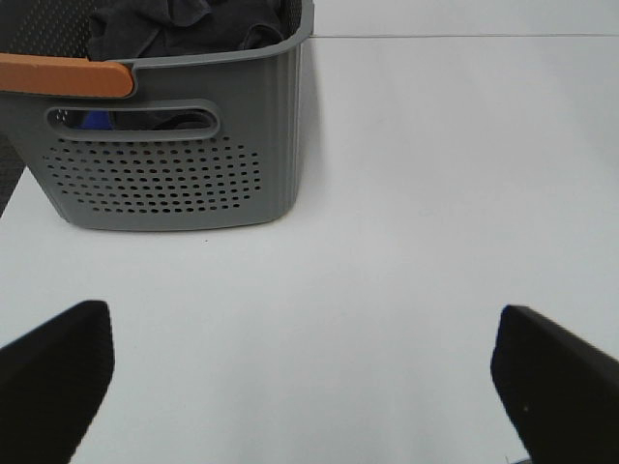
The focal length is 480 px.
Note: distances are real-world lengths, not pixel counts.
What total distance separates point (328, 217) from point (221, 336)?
149 millimetres

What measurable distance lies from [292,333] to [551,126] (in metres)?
0.365

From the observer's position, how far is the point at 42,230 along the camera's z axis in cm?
46.5

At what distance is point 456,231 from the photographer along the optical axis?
1.441 feet

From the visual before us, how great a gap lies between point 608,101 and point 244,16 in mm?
418

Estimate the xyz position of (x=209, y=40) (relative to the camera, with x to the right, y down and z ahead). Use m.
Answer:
(-0.091, -0.159, 0.446)

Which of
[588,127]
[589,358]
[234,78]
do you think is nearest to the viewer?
[589,358]

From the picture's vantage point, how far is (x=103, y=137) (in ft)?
1.159

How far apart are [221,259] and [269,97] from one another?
0.168m

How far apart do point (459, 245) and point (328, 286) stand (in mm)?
125

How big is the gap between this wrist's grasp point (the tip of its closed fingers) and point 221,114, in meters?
0.245

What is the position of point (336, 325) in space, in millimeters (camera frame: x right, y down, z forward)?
(23, 92, 386)

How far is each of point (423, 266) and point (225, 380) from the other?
189 millimetres

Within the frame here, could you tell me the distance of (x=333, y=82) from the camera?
59.1 cm

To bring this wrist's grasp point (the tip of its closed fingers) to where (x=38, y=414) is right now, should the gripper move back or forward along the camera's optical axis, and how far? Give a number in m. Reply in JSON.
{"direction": "back", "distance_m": 0.031}

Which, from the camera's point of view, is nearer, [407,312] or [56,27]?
[407,312]

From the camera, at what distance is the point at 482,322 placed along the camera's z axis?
0.381m

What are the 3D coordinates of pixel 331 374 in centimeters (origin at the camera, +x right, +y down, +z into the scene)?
(1.8, 12.4, 36.1)

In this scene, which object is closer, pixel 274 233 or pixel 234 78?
pixel 234 78

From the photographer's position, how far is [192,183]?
39.5 cm

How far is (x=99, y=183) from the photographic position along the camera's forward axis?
396 mm

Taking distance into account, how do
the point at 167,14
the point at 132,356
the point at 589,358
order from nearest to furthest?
the point at 589,358, the point at 132,356, the point at 167,14

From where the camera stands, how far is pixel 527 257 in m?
0.418

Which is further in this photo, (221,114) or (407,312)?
(407,312)

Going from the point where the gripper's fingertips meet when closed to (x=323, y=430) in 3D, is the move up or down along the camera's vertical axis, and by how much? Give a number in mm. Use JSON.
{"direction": "down", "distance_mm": 122}

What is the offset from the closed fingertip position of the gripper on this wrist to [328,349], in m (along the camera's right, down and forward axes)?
(0.016, 0.077, 0.253)

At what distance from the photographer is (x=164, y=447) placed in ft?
1.101
